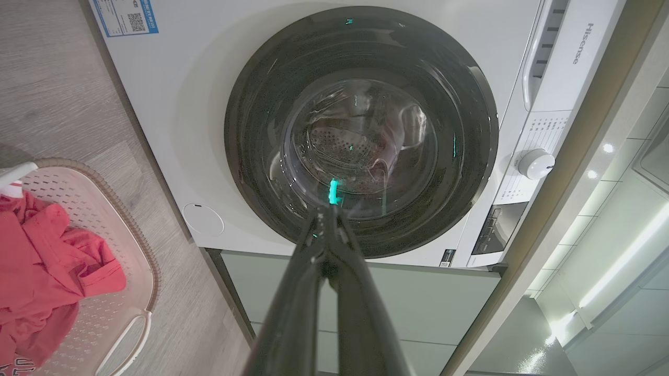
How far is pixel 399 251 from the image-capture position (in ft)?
1.843

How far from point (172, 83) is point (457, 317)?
0.958 metres

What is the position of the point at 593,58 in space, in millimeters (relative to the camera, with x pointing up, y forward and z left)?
(177, 347, -374)

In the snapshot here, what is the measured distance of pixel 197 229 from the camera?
69.1 centimetres

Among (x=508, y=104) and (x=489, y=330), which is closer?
(x=508, y=104)

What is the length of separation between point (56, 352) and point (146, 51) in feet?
1.634

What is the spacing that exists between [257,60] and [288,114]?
0.103m

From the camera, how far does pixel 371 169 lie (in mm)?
529

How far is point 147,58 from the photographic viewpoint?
445mm

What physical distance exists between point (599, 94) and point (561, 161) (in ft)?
0.417

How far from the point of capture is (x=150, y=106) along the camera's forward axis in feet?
1.643

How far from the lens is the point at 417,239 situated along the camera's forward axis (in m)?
0.543

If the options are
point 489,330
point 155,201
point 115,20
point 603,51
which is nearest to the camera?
point 603,51

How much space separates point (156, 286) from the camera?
0.431m

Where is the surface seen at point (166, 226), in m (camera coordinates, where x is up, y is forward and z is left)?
(-0.119, 0.655, 0.429)

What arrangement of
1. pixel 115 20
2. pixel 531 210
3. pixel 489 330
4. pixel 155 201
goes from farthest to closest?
pixel 489 330 > pixel 155 201 > pixel 531 210 > pixel 115 20

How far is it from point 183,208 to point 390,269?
0.562 metres

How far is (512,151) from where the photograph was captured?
0.440 meters

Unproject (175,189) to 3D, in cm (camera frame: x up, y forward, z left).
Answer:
(-2.1, 61.8, 38.4)

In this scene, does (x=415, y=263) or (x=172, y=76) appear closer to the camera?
(x=172, y=76)

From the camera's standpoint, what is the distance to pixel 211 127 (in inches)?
19.73

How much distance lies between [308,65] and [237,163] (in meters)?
0.231
